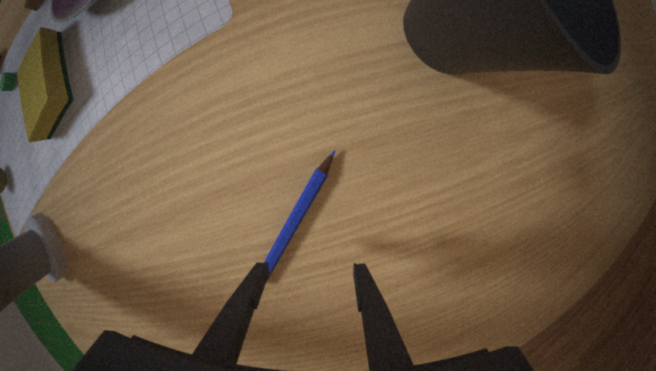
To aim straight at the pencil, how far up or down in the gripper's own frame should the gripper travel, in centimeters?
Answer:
1.6 cm up
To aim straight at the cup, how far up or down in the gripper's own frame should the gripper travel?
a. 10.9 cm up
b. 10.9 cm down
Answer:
a. 10.9 cm up
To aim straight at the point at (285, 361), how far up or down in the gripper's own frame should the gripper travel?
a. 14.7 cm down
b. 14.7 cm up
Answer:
a. 14.7 cm down
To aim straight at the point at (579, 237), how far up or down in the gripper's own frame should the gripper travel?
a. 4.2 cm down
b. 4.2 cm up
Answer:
a. 4.2 cm down
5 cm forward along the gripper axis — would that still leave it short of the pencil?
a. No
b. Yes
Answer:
a. No
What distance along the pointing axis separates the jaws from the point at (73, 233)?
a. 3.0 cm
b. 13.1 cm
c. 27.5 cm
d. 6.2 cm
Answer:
a. 3.0 cm
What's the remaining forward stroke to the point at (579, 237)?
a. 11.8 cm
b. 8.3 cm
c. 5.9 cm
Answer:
c. 5.9 cm
